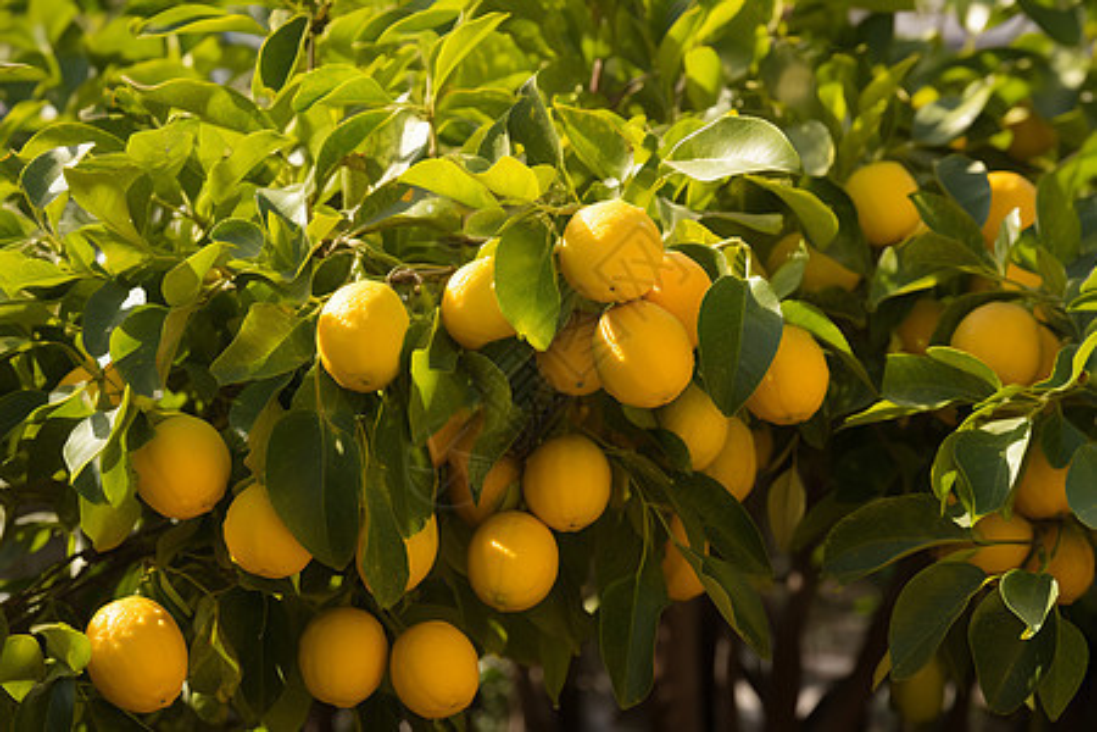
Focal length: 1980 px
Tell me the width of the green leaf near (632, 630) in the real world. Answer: 3.7 centimetres
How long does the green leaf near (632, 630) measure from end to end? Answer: 9.8 centimetres
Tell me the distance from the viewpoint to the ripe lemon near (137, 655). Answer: 114.6 centimetres
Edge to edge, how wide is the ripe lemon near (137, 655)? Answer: 5.9 centimetres
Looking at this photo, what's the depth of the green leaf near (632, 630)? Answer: 122.1 centimetres
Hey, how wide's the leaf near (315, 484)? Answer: 5.4 centimetres
